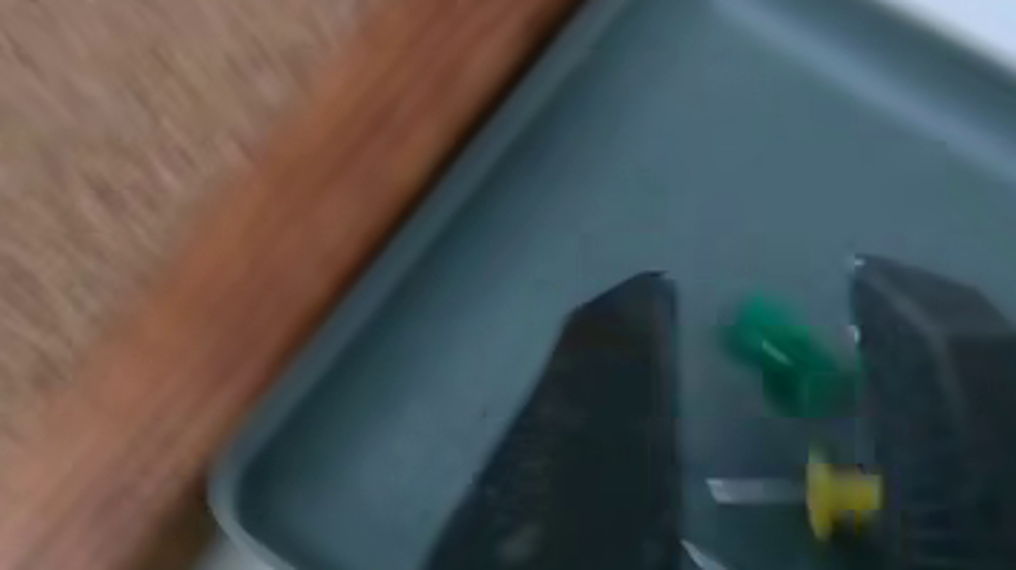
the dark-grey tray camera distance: 13.8 cm.
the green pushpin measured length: 1.6 cm.
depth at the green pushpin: 12.4 cm.
